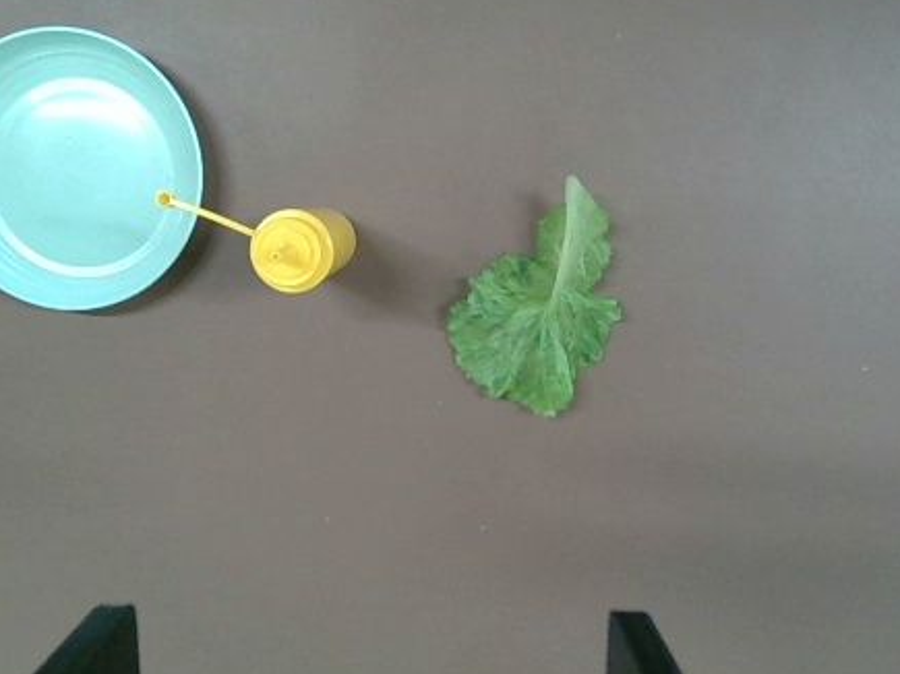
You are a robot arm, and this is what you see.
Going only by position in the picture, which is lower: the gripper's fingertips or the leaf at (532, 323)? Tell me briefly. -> In the picture, the gripper's fingertips appear lower than the leaf at (532, 323).
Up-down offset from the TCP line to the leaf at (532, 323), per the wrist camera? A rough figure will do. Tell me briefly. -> About 2 centimeters up.
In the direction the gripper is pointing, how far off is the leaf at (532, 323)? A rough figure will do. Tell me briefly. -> 43 centimeters more.
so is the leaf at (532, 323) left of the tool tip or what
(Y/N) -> N
